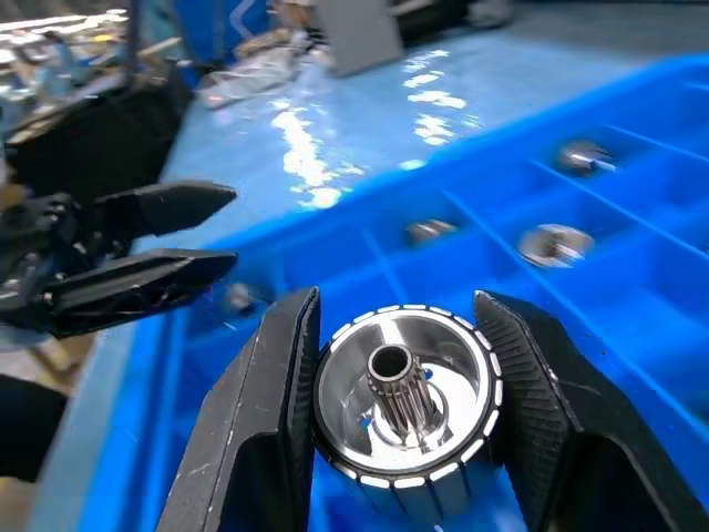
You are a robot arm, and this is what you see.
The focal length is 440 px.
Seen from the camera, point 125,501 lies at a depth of 5.5 in.
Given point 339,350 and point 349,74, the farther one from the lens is point 349,74.
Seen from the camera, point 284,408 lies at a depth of 2.4 in.
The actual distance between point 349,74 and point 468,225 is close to 24.1 in.
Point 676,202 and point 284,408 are 9.9 in apart.
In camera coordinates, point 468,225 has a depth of 9.8 in.
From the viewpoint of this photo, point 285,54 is 34.6 in away.
